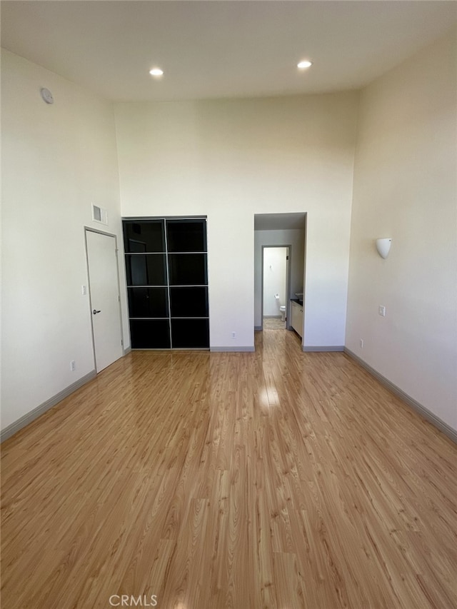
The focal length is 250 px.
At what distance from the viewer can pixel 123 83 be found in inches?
137

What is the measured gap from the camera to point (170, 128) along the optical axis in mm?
4277

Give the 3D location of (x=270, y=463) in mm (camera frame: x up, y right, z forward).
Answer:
(-1301, 347, 2076)

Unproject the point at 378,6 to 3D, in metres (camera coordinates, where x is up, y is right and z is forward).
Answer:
(2.64, 1.33, 2.25)

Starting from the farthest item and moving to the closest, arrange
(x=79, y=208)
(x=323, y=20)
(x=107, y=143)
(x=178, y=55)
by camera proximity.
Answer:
1. (x=107, y=143)
2. (x=79, y=208)
3. (x=178, y=55)
4. (x=323, y=20)

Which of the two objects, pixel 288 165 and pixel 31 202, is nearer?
pixel 31 202

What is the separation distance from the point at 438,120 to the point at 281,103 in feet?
8.05

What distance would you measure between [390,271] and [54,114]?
14.8ft

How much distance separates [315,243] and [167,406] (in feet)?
11.5

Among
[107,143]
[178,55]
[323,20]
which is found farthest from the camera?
[107,143]

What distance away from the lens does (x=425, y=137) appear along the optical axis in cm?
265

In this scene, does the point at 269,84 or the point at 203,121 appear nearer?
the point at 269,84

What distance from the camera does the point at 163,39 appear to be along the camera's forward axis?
2637 mm

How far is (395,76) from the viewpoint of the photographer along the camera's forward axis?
309cm

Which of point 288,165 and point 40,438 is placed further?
point 288,165

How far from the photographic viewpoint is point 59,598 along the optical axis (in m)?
1.25

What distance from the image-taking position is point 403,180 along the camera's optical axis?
2973 millimetres

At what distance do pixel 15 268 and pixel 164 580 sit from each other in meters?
2.79

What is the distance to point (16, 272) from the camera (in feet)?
8.31

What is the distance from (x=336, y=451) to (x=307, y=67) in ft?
14.2

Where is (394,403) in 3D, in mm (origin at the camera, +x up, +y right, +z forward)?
(-1158, 1938, 2967)

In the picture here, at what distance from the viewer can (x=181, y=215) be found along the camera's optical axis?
14.8 feet

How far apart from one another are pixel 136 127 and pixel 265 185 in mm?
2408
